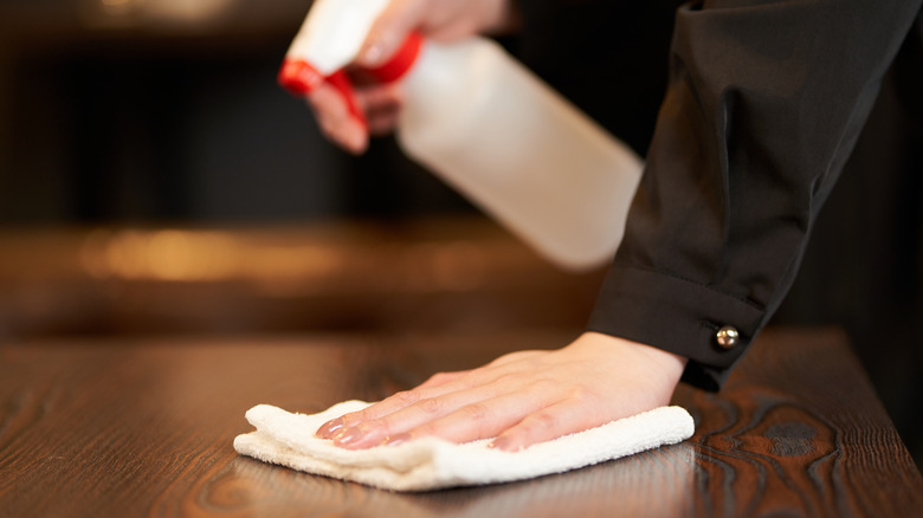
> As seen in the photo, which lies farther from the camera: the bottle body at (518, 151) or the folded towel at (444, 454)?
Farther: the bottle body
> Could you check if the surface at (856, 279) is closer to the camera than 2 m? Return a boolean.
True
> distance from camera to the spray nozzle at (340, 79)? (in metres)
0.795 m.
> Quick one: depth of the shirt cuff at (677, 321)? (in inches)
It's about 24.8 in away.
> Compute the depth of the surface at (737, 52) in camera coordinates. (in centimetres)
Approximately 63.1 cm.
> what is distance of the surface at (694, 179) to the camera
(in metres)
Its depth is about 0.642 m.
